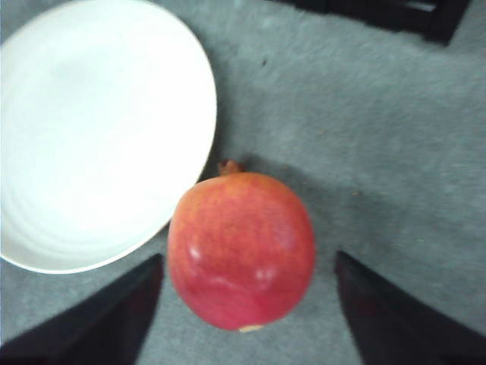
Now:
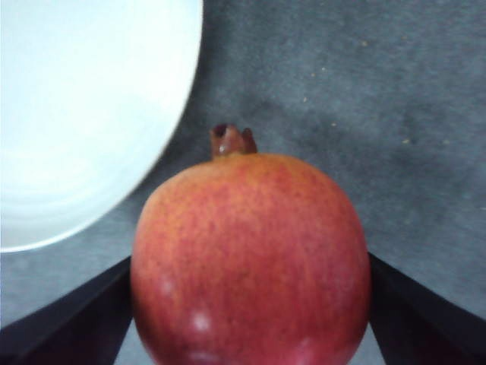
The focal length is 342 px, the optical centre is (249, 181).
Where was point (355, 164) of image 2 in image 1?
[321, 211]
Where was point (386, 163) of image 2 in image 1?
[343, 209]
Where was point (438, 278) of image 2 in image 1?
hidden
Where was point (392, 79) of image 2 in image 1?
[341, 153]
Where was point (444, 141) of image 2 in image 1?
[382, 193]
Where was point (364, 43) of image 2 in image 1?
[320, 132]
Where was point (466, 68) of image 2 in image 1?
[390, 144]
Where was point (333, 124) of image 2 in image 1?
[304, 184]
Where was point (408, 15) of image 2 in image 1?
[347, 114]
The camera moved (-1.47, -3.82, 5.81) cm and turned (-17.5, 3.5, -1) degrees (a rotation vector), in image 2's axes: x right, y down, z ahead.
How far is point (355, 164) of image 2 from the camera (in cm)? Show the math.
In image 1: (321, 211)
Lens distortion: small
Without the rotation = (321, 211) rotated by (17.5, -3.5, 1) degrees = (301, 107)
Disparity in y = 107 - 164 = -57 px
Pixels from centre = 107 - 181 = -74 px
Depth = (focal length * move down - pixels from centre * move ahead) / disparity = (342 * (-3.82) - (-74) * 5.81) / (-57) = (-1306.44 - (-429.94)) / (-57) = -876.5 / (-57) = 15.4 cm
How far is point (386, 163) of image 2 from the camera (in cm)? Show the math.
In image 1: (343, 209)
Lens distortion: small
Without the rotation = (343, 209) rotated by (17.5, -3.5, 1) degrees = (323, 105)
Disparity in x = 323 - 386 = -63 px
Pixels from centre = 323 - 249 = 74 px
Depth = (focal length * move right - pixels from centre * move ahead) / disparity = (342 * (-1.47) - 74 * 5.81) / (-63) = (-502.74 - 429.94) / (-63) = -932.68 / (-63) = 14.8 cm
